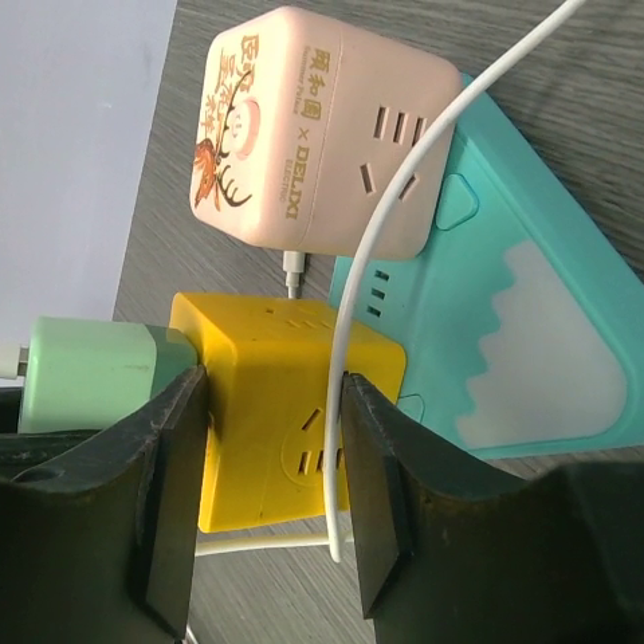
Distance between end-effector fingertips and the yellow cube? Answer in centimetres.
Answer: about 1.5 centimetres
Left of the end effector or right of it, where's the teal box at 93,369?
Answer: left
